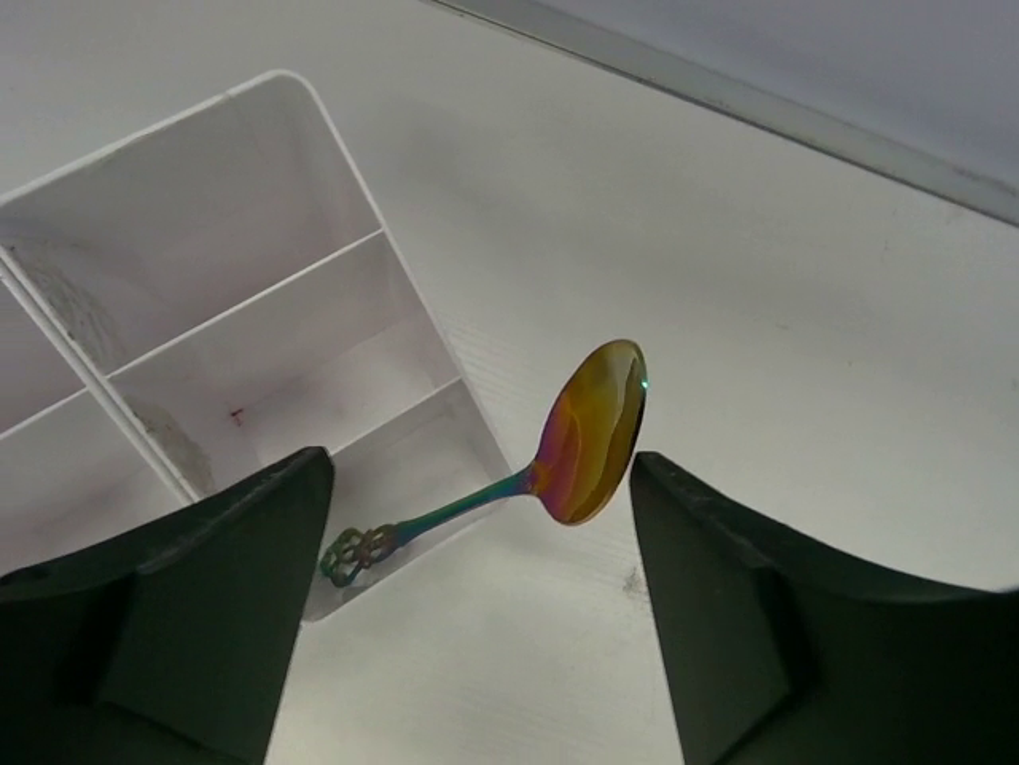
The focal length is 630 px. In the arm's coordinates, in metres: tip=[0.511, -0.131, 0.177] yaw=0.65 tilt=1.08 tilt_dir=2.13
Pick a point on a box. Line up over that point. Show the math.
Box: at (239, 176)
Spot straight below the gripper: (441, 485)
Gap right in the picture ≈ -0.073 m
Gap up in the picture ≈ 0.093 m
Picture right, in the arm's axes = (cos(yaw), sin(yaw)) = (cos(0.65), sin(0.65)) = (0.796, 0.605)
Picture up, in the arm's axes = (-sin(yaw), cos(yaw)) = (-0.605, 0.796)
Move = gap right · picture right + gap up · picture up = -0.073 · (0.796, 0.605) + 0.093 · (-0.605, 0.796) = (-0.114, 0.030) m
Target = tip + move = (0.511, -0.131) + (-0.114, 0.030) = (0.397, -0.101) m
Length of the move = √((-0.114)² + 0.030²) = 0.118 m
Lined up before the move (within 0.02 m)? 0.118 ≥ 0.02, so no
